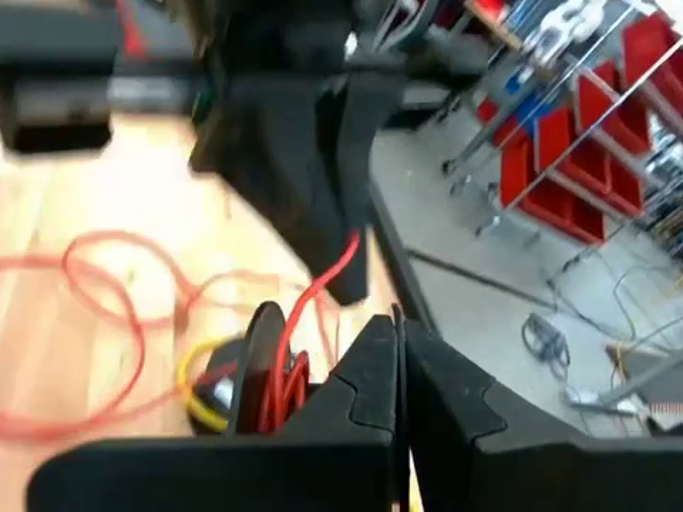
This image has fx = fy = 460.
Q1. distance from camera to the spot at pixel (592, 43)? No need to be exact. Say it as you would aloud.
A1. two hundred eighty-two centimetres

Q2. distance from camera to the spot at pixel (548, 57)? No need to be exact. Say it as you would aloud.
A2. two hundred ninety-nine centimetres

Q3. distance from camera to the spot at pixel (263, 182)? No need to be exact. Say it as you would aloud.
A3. seventeen centimetres

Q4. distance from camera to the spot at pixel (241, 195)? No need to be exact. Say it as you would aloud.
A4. eighteen centimetres

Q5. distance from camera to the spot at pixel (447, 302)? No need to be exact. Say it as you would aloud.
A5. two hundred fifteen centimetres

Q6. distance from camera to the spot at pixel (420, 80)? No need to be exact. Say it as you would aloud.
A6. twenty centimetres

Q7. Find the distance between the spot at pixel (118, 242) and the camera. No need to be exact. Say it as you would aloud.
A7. thirty-one centimetres

